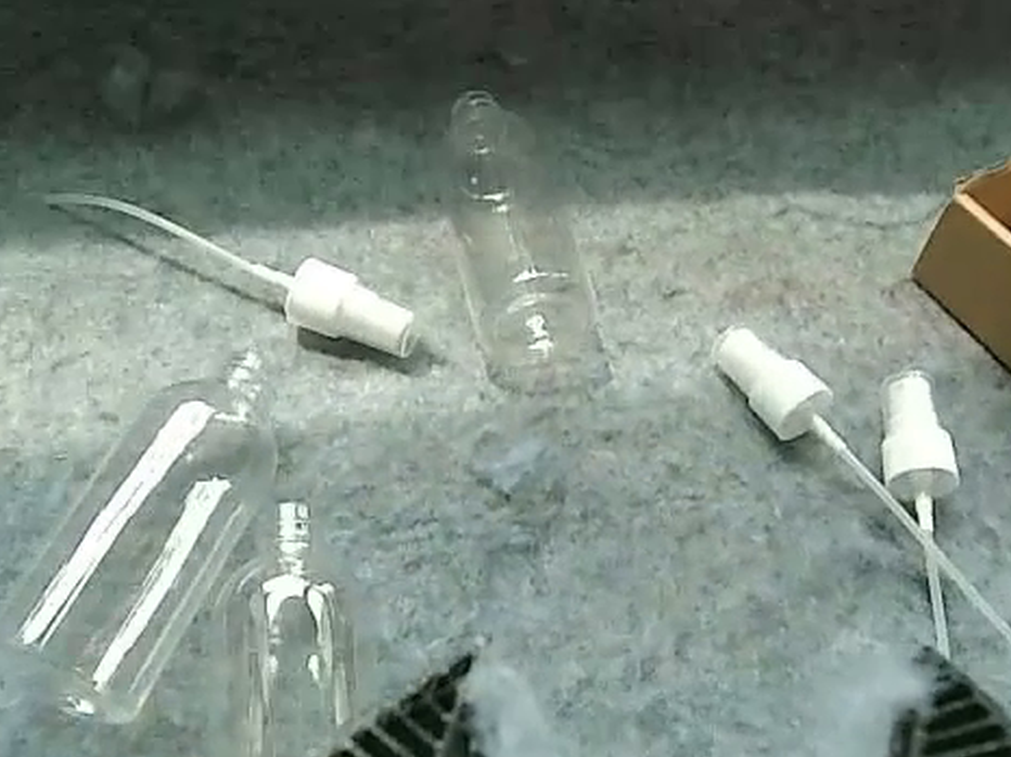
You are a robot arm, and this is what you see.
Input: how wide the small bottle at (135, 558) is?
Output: 1.7 inches
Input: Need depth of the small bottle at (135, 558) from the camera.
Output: 9.8 inches
